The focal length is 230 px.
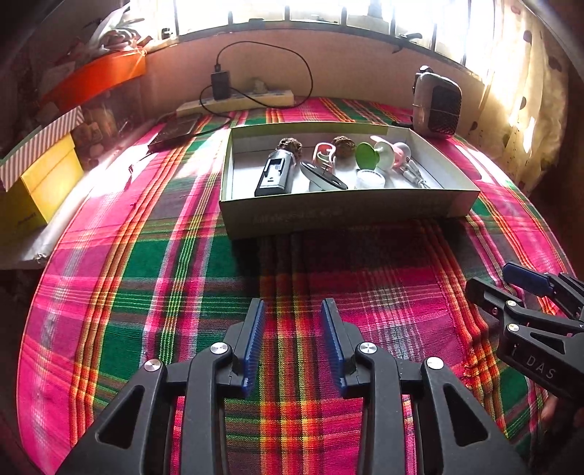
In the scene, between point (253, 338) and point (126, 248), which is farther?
point (126, 248)

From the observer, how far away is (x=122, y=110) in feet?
1.095

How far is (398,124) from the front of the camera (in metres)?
0.359

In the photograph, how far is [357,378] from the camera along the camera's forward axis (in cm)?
6.6

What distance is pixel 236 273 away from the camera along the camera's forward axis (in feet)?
0.476

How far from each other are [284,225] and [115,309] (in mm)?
141

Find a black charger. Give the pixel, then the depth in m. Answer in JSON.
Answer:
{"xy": [221, 84], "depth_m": 0.368}

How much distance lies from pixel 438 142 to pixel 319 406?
463 millimetres

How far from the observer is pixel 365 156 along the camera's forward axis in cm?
21.3

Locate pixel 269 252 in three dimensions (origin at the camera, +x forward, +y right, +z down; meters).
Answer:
(0.156, -0.016, 0.003)

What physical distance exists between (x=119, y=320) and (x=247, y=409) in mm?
105

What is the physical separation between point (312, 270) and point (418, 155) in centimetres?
23.2

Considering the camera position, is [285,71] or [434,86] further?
[285,71]

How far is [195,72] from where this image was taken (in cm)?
39.8

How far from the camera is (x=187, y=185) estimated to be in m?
0.213

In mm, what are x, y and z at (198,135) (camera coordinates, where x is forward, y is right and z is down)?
(305, -150, -180)

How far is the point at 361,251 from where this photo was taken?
0.157 meters

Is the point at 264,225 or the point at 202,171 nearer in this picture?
the point at 264,225
